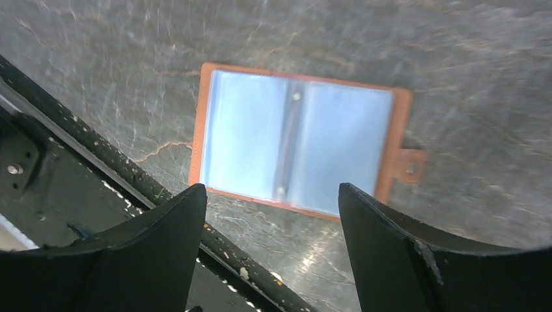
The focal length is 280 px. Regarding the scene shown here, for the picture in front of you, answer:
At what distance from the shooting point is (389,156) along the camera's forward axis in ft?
0.653

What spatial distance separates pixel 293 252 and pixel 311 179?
0.218 ft

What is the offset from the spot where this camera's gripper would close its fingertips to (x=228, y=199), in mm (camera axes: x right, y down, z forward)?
(-39, 20, 91)

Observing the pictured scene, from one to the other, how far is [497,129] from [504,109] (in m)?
0.013

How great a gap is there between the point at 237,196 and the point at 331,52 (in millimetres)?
134

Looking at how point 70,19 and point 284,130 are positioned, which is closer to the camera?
point 284,130

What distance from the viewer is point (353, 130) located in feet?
0.650

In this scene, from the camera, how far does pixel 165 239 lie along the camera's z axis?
94 millimetres

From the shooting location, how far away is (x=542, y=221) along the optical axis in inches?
7.31

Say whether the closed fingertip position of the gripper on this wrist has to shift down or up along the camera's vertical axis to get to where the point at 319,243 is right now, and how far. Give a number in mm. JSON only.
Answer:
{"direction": "down", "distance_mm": 52}

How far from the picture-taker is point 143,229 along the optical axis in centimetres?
8.6

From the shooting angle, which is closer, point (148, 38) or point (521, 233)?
point (521, 233)

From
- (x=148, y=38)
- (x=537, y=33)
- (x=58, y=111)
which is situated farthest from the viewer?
(x=58, y=111)

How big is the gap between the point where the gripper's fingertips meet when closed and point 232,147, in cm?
8.5

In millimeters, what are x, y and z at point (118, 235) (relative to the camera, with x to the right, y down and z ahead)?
(-44, 22, 80)

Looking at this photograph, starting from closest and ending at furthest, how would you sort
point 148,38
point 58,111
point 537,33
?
point 537,33 → point 148,38 → point 58,111

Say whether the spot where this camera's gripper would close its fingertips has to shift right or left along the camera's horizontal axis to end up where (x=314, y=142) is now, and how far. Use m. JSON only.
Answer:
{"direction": "right", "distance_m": 0.030}

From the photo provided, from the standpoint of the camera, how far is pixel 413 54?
191 mm

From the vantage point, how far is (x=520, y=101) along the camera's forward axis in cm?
18.0

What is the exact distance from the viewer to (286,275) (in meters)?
0.237

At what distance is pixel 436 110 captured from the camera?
0.192m

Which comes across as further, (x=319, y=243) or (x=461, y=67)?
(x=319, y=243)

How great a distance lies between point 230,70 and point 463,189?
19.2cm

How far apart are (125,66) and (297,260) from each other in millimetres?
225

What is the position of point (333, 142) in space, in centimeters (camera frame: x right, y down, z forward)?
(4.3, -1.1, 20.4)

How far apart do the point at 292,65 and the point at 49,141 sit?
25.4cm

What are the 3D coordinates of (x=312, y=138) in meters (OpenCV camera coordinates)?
(0.028, -0.014, 0.208)
